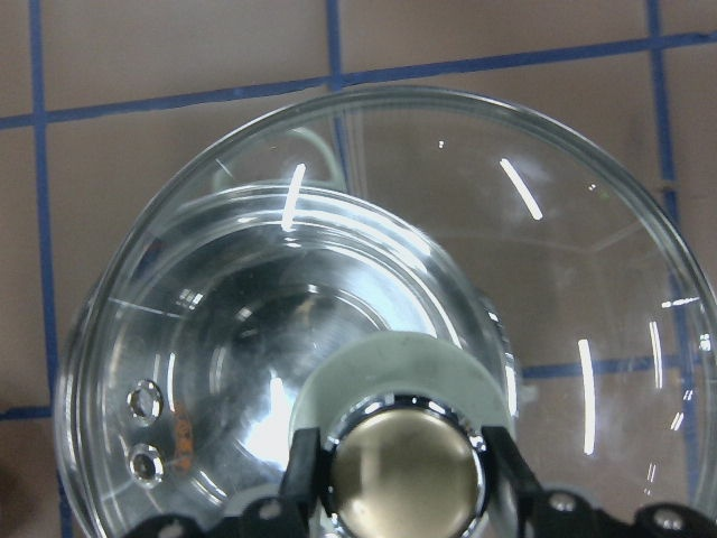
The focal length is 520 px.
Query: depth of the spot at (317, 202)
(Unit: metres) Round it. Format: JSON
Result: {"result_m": 0.21}
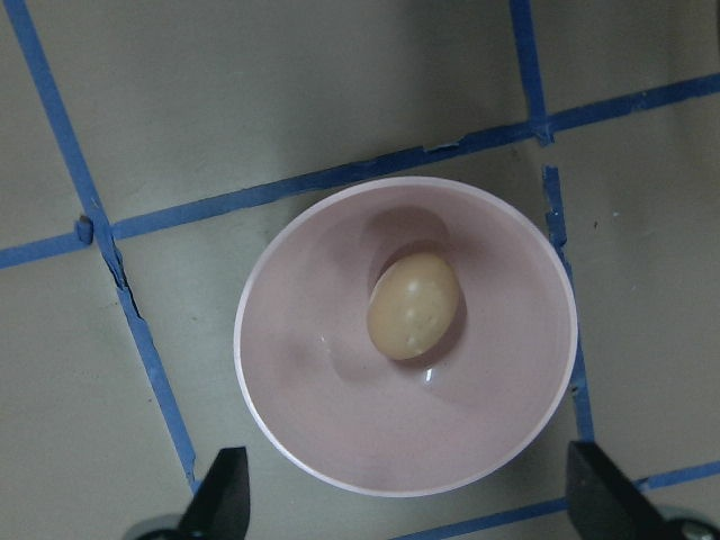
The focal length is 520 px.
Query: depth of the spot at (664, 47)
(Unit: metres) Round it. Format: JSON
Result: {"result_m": 0.25}
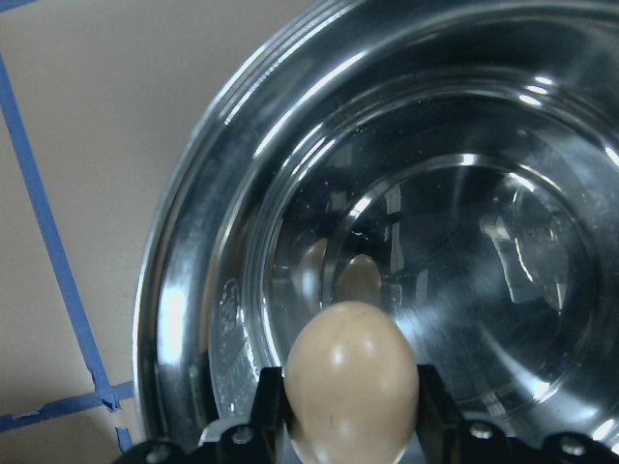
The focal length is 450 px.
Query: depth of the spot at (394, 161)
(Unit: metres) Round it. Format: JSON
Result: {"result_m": 0.20}
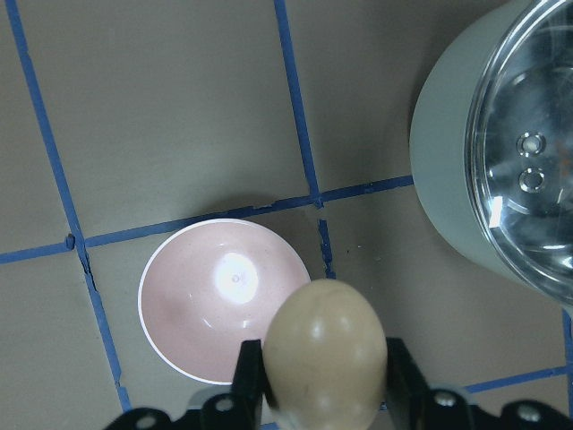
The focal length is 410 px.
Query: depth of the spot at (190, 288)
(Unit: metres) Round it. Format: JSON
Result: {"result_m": 0.40}
